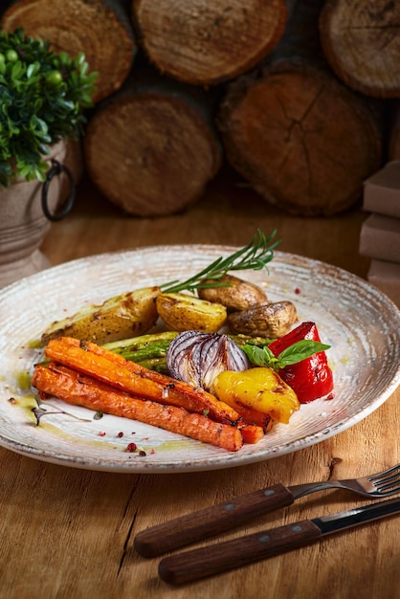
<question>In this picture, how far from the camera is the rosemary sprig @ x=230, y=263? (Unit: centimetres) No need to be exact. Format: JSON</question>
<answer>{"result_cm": 96}</answer>
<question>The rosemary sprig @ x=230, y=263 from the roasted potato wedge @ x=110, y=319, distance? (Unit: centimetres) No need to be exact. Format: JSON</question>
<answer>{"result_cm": 10}</answer>
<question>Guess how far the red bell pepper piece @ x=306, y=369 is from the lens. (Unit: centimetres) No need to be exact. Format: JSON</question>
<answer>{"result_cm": 86}</answer>
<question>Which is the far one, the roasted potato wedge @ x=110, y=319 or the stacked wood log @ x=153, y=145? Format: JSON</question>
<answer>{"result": "stacked wood log"}</answer>
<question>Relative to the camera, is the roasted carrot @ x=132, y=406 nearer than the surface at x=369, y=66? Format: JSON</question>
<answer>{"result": true}</answer>
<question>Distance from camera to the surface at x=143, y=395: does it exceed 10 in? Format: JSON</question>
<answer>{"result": true}</answer>
